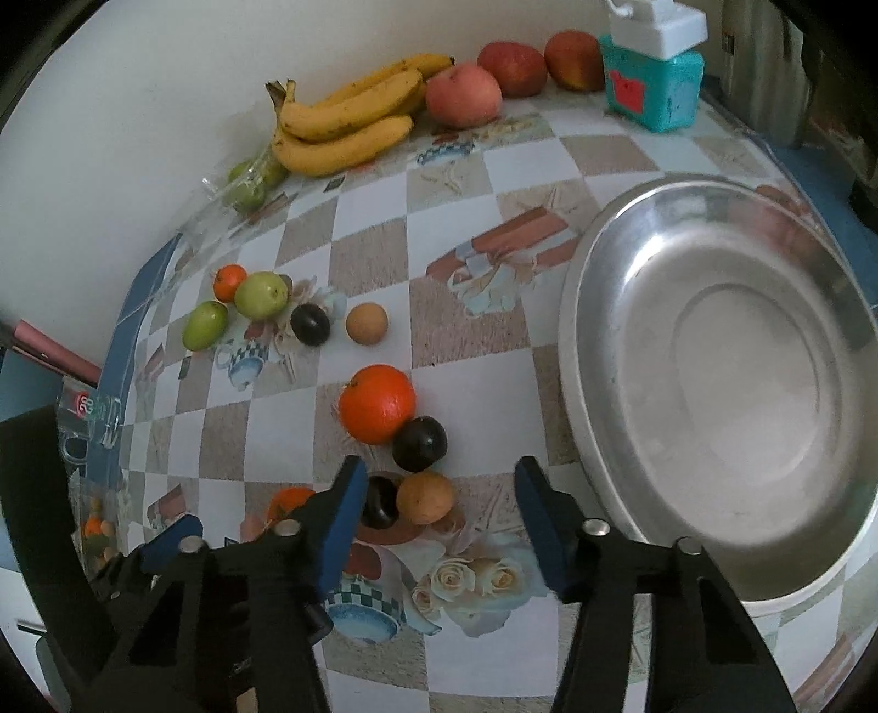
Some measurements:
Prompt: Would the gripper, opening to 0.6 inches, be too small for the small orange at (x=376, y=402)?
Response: Yes.

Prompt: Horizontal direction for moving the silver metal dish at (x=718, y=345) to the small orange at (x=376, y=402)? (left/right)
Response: left

